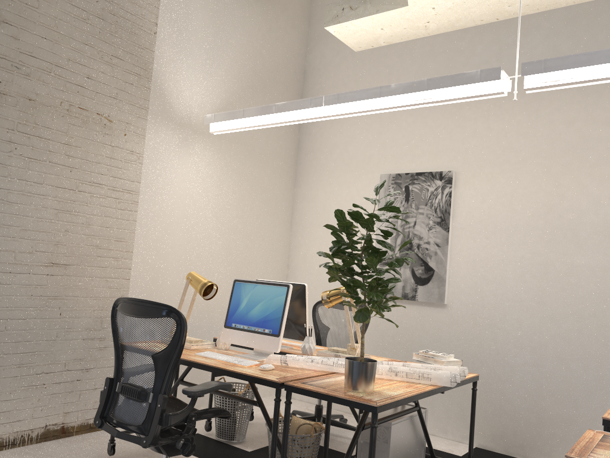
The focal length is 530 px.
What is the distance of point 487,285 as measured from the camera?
4.46m

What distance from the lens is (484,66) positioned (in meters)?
4.68

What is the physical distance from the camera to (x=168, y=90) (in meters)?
4.40

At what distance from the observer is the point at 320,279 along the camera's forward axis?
548 centimetres

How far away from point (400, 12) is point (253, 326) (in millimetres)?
2293

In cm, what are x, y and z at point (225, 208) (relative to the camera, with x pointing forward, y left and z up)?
(497, 75, 27)

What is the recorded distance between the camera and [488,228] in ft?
14.8

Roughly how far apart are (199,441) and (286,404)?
5.30 feet

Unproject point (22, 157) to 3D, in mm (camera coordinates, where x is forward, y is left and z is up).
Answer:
(3469, 1856, 521)

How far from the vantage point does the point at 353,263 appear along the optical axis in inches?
101

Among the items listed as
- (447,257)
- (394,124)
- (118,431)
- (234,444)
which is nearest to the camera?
(118,431)

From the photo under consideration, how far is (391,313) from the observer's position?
4957mm

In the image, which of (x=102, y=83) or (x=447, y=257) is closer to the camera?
(x=102, y=83)

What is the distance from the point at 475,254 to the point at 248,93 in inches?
103

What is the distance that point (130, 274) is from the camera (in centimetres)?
415

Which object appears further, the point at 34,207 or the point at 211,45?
the point at 211,45

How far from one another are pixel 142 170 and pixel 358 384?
260 centimetres

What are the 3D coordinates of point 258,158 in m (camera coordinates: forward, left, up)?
(5.32, 0.47, 0.79)

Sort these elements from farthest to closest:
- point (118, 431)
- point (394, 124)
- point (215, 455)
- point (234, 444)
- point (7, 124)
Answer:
1. point (394, 124)
2. point (234, 444)
3. point (215, 455)
4. point (7, 124)
5. point (118, 431)

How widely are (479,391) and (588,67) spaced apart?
2745 mm

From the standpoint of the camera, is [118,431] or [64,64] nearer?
[118,431]

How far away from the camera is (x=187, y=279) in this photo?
11.7ft

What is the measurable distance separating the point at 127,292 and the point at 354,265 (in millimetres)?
2197
